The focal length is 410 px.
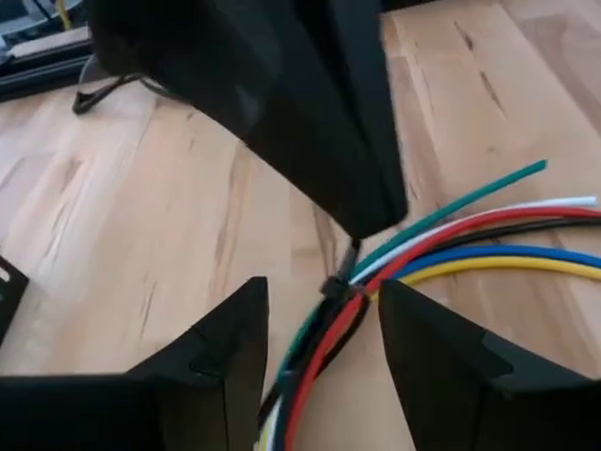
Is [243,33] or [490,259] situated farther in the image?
[490,259]

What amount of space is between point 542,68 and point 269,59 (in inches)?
11.17

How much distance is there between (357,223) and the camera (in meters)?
0.091

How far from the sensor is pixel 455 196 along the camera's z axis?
22.8 cm

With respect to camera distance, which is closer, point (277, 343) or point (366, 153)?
point (366, 153)

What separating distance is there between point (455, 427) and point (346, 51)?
0.073m

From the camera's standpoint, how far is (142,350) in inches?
8.12

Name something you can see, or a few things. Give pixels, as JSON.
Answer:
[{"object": "ziptie", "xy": [333, 287]}]

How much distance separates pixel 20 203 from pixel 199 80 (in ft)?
1.008

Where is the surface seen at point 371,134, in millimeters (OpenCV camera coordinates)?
(15, -19, 84)

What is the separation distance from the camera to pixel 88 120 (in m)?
0.398

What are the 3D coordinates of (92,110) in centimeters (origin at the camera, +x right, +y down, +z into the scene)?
(-21.5, -11.8, 41.1)

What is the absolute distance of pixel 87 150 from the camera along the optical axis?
358mm

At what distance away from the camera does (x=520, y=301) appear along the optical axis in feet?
0.587

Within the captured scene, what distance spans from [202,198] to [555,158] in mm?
217

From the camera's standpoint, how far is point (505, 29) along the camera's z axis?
1.092 feet

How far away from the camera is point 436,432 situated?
0.076 meters

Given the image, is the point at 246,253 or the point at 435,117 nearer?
the point at 246,253
